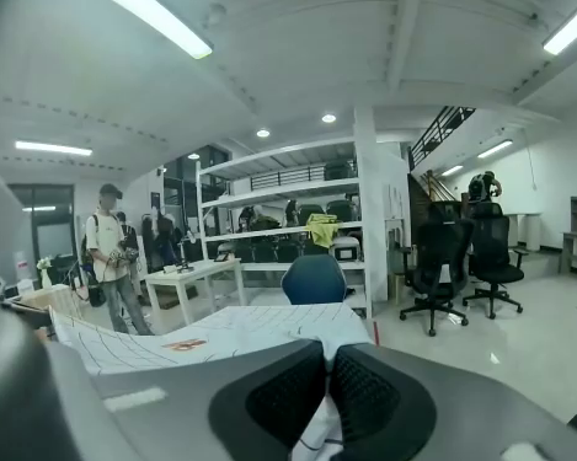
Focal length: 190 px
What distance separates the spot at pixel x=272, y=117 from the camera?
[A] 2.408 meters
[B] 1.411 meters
[A]
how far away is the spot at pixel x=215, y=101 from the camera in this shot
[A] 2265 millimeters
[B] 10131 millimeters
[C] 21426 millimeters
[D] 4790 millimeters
[A]
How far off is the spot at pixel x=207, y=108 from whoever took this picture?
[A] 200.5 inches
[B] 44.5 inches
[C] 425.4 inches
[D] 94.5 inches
[D]
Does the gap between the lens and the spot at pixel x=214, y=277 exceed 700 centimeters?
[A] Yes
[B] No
[B]
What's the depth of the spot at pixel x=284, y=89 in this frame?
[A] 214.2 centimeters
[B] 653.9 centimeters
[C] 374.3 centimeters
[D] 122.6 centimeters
[A]
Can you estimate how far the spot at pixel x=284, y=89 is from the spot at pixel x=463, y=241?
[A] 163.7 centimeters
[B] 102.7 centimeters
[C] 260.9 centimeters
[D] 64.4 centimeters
[C]
